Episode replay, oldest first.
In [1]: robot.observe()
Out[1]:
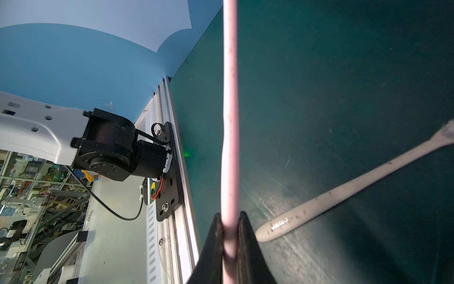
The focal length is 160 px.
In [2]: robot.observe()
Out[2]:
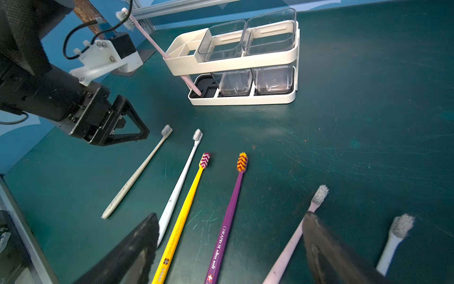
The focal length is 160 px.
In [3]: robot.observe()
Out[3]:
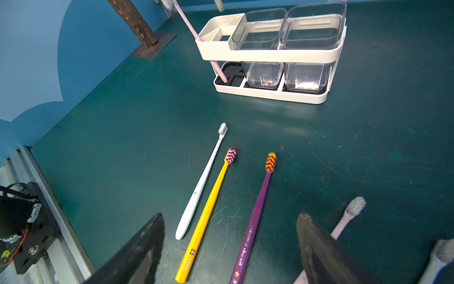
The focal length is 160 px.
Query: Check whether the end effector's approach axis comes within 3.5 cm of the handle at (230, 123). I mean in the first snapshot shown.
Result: No.
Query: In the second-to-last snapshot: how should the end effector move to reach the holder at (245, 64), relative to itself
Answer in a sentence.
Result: To touch the holder at (245, 64), the robot must shift its gripper 2.6 cm right, 6.6 cm up and 20.7 cm forward.
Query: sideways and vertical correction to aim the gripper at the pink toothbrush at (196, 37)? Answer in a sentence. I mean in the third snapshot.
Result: The in-plane displacement between the gripper axis and the pink toothbrush at (196, 37) amounts to 5.5 cm left and 10.3 cm up.
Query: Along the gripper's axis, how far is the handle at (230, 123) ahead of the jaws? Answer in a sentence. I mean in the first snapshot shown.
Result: The gripper's remaining advance to be level with the handle at (230, 123) is 1.0 cm.
